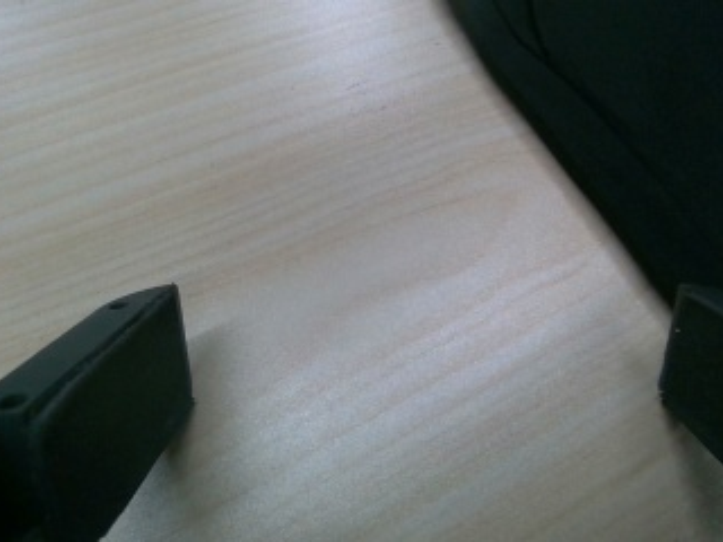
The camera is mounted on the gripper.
Please report the distance between the lens and point (364, 84). Give it in cm.
14.0

What's the camera depth reading for point (16, 41) in cm?
15.1

For this image, is point (215, 199) less than 20 centimeters away from the camera? Answer yes or no.
Yes

Need depth of point (89, 245) from the camera. Give it in cm.
11.7

How far would I have to move to get from point (75, 84) to point (319, 290) in a straight line in cm?
9.8

In three-dimensional space, how far apart are point (265, 163) and point (16, 41) in cm?
9.3

Is the camera more than 7 centimeters away from point (75, 84)? Answer yes or no.
Yes

how far away is point (319, 290) from the camera in this shot
Give it in cm.
11.1

